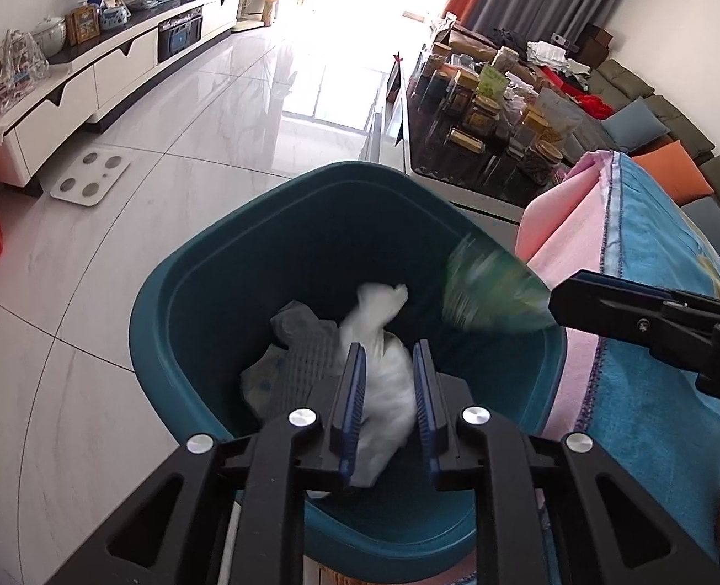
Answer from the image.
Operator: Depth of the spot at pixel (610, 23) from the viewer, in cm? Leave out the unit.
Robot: 179.8
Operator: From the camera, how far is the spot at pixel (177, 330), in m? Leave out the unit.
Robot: 0.143
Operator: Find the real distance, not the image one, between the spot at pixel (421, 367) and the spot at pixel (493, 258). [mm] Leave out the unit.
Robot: 118
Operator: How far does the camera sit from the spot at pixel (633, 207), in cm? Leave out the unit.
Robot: 20.1
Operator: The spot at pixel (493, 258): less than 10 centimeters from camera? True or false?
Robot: false
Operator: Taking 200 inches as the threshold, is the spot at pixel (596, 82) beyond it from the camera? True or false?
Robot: false
